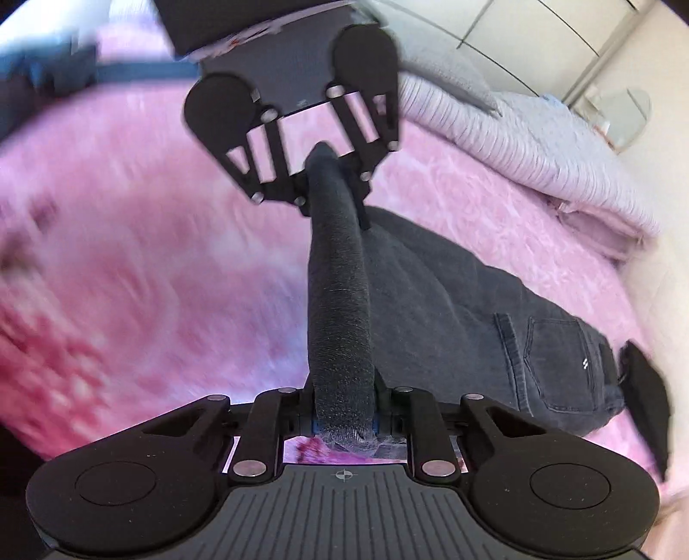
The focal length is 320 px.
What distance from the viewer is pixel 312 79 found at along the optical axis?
14.7 centimetres

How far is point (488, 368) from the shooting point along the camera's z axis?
328 millimetres

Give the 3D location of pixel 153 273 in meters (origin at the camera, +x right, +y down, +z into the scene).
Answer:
(-0.167, -0.025, 0.257)

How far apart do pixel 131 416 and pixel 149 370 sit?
0.040 metres

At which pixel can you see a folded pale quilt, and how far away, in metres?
[538,146], 0.665 metres

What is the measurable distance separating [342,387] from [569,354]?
46.7 centimetres

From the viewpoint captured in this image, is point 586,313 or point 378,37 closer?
point 378,37

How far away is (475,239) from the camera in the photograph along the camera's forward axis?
0.507m

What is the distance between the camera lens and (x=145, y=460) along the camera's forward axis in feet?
0.169

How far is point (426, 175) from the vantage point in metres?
0.560

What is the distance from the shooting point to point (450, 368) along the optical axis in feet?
1.000

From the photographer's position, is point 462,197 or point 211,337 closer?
point 211,337

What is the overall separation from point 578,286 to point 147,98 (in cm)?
96.8

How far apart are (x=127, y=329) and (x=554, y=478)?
0.915ft

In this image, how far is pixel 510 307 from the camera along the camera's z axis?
0.396 metres

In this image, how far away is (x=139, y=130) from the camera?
1.130 ft

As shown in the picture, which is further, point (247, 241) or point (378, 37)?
point (247, 241)

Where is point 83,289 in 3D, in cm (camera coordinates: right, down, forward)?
(-22.5, -1.1, 22.0)
